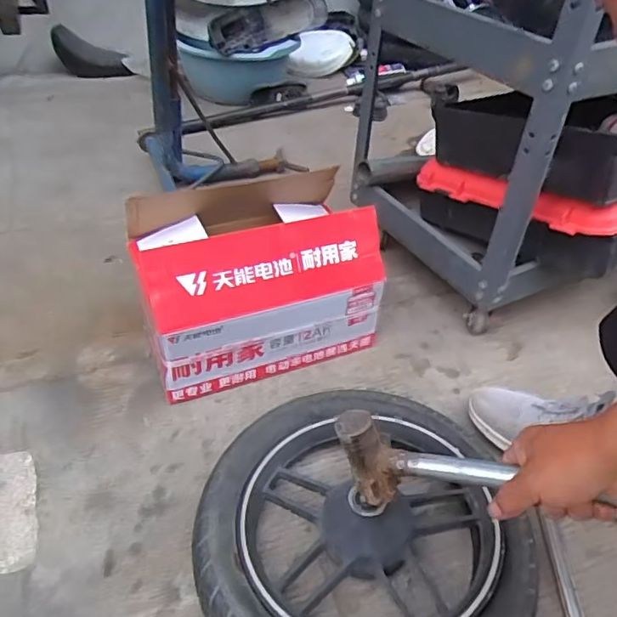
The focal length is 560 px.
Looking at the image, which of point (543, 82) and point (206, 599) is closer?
point (206, 599)

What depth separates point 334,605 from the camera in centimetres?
58.1

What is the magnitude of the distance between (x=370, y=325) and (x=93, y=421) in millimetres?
412

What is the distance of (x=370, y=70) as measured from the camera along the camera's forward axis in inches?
35.34

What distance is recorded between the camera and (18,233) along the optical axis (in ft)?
3.375

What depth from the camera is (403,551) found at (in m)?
0.575

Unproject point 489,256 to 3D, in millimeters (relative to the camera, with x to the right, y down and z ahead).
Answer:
(255, -74, 784)

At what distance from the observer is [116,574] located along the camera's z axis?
58.3 centimetres

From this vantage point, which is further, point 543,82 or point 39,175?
point 39,175

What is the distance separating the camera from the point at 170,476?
0.679m

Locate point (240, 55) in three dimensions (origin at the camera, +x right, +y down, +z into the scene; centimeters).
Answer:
(-17.4, -64.3, 141.7)

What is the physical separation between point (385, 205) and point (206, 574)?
2.132 feet

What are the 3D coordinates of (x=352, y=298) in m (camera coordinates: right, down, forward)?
(0.061, -0.014, 0.780)

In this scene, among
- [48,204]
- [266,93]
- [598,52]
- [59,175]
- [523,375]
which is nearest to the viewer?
[598,52]

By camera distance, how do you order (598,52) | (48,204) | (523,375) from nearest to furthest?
1. (598,52)
2. (523,375)
3. (48,204)

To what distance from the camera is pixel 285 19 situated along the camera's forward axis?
60.19 inches

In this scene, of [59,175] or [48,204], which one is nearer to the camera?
[48,204]

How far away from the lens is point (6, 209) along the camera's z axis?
1.059 meters

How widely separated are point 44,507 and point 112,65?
1358 millimetres

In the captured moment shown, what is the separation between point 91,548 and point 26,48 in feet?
4.999

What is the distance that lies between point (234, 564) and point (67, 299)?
556mm

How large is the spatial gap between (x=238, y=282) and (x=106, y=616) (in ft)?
1.270

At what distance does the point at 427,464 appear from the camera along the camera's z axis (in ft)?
1.660
